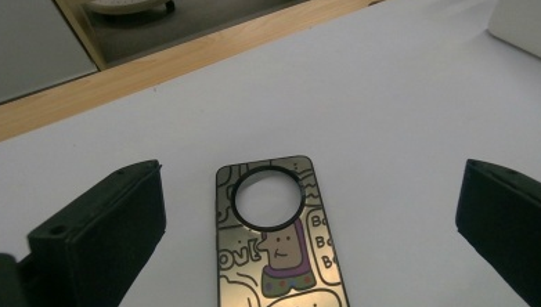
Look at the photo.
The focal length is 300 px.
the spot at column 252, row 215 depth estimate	23.3 centimetres
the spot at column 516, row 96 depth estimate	28.8 centimetres
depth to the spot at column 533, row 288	6.5 centimetres
